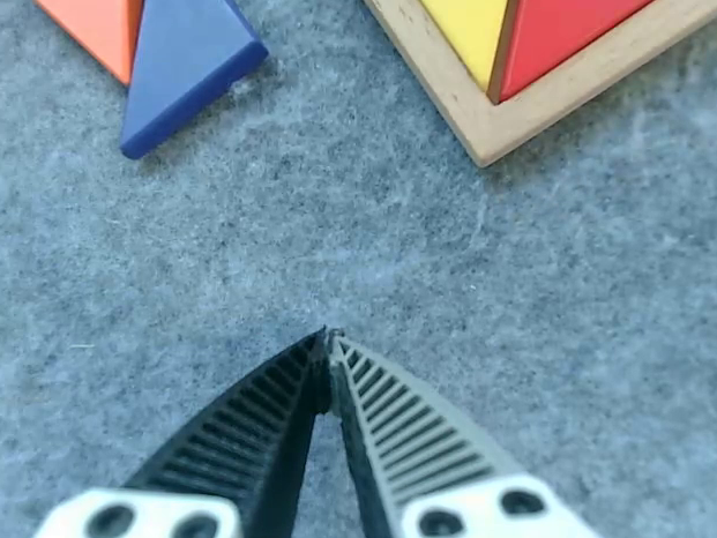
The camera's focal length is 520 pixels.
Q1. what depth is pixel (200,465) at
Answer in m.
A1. 0.085

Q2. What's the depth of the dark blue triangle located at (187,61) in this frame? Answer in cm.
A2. 13.4

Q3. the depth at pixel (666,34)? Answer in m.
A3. 0.118

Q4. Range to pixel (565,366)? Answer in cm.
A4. 12.3

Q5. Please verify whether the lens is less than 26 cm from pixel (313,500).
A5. yes

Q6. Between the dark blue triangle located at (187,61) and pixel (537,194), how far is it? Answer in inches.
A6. 3.7

